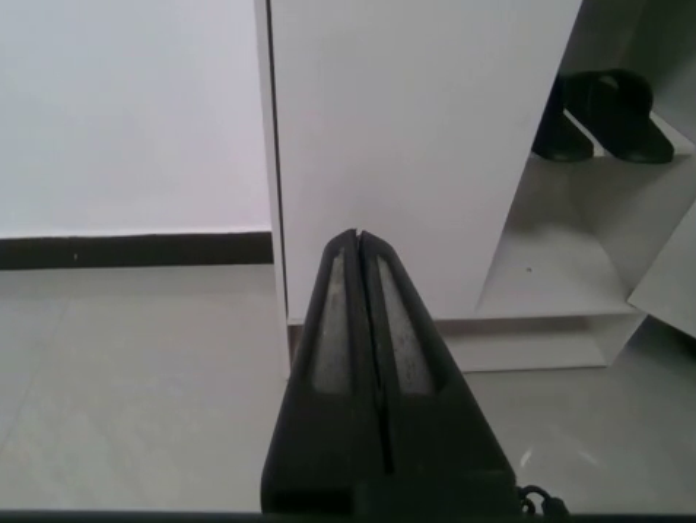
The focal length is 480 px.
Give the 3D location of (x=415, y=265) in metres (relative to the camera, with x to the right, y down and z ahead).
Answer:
(0.081, 0.005, 0.602)

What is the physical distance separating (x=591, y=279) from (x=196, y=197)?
66.9 centimetres

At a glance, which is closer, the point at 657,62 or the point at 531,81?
the point at 531,81

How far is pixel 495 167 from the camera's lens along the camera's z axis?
0.519 meters

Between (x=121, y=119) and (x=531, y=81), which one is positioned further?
(x=121, y=119)

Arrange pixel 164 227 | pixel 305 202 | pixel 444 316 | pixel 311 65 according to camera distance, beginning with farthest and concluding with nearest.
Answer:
pixel 164 227, pixel 444 316, pixel 305 202, pixel 311 65

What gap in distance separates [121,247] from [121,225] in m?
0.043

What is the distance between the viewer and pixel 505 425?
745mm

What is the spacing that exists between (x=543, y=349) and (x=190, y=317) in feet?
2.026

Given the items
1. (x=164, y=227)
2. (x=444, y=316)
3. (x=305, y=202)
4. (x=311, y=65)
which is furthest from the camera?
(x=164, y=227)

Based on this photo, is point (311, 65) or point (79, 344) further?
point (79, 344)

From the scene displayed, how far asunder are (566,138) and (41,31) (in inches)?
28.52

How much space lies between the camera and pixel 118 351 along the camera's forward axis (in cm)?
77.5

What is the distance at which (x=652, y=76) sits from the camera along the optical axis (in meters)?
0.678

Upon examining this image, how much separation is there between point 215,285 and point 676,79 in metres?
0.774

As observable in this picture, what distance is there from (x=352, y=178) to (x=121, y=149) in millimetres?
466

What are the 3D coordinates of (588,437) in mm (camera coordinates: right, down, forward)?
(367, 270, 743)

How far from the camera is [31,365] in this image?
0.744 meters

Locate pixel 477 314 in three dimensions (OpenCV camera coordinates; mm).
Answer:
(184, 77, 698)

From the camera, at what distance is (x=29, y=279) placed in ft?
2.828

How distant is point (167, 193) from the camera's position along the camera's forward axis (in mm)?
824

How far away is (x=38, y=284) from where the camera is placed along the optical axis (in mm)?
858

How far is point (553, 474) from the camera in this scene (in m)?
0.700
